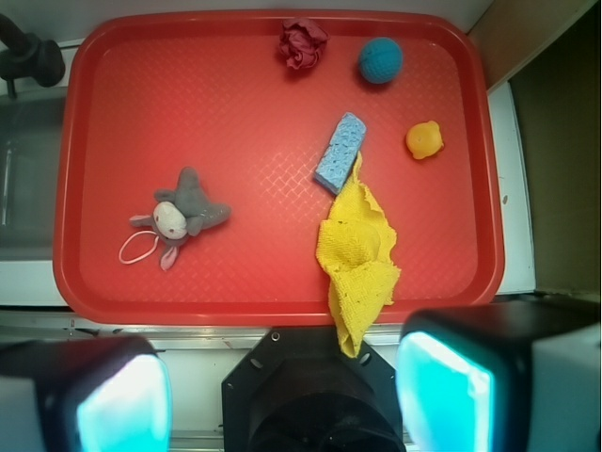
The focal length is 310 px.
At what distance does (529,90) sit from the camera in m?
0.29

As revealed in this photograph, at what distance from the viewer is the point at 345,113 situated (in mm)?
299

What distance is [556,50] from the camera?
251 mm

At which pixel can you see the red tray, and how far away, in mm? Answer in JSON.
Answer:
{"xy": [189, 56], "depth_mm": 299}

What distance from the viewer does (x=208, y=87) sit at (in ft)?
0.97

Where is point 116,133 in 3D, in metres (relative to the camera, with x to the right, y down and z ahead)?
(-0.163, -0.093, 0.290)

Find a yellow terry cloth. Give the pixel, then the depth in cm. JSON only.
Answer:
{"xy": [357, 255], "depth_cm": 25.3}

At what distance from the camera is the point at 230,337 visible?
0.28m

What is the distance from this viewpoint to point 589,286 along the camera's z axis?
24.1 cm

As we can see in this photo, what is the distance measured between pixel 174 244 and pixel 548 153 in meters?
0.36

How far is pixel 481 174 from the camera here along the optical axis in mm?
288

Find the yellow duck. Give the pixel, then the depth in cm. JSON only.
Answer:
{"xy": [423, 140], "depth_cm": 28.3}

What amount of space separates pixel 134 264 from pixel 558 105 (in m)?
0.42

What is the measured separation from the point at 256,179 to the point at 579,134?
290mm

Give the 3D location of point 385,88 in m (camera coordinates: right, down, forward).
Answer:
(0.099, -0.143, 0.305)

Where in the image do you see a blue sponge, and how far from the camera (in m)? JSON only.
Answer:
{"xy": [340, 153], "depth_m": 0.272}

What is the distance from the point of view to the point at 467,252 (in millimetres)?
291
